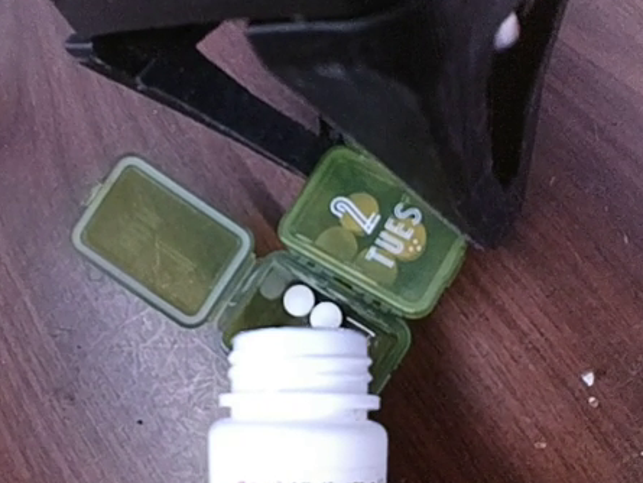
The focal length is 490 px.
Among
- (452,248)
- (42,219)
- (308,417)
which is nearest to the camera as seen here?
(308,417)

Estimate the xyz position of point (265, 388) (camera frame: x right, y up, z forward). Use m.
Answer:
(-0.009, -0.025, 0.080)

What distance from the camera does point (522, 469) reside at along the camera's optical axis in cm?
10.8

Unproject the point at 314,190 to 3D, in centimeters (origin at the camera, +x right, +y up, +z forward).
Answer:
(-0.2, 1.2, 11.3)

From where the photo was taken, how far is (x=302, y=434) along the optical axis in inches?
2.93

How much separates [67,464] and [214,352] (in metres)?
0.065

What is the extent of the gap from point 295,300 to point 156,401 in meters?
0.056

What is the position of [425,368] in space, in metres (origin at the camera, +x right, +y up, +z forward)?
(0.027, -0.032, 0.120)

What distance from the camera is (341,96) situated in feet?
0.151

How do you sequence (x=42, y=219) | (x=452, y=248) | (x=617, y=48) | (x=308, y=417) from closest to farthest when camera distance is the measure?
(x=308, y=417) < (x=452, y=248) < (x=617, y=48) < (x=42, y=219)

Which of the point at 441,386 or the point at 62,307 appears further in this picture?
the point at 62,307

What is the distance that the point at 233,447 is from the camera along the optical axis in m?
0.077

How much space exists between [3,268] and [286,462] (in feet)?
0.475

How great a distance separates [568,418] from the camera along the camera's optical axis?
0.109 m

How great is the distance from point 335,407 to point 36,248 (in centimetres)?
13.4

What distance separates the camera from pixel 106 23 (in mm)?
60

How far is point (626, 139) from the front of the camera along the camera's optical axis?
0.126 meters

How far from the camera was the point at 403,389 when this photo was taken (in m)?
0.120

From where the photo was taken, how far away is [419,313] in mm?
100

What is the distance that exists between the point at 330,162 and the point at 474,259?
0.153 ft

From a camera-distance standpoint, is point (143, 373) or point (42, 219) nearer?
point (143, 373)

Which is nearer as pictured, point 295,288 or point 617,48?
point 295,288

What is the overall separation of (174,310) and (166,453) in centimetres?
4.8
